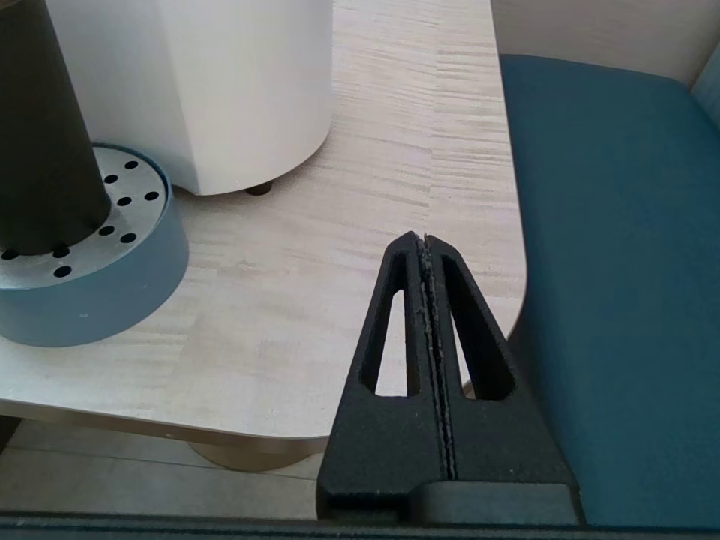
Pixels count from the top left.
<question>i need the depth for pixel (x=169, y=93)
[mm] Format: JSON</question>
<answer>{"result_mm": 276}</answer>
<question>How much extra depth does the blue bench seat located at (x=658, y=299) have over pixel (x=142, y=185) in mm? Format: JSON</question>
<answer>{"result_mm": 420}</answer>
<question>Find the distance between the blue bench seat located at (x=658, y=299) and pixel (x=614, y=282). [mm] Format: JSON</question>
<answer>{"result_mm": 66}</answer>
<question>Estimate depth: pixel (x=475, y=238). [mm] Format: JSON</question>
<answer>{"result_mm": 325}</answer>
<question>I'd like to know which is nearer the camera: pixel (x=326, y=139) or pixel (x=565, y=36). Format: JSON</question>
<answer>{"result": "pixel (x=326, y=139)"}</answer>
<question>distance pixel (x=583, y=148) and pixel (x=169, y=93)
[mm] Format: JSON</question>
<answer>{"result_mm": 899}</answer>
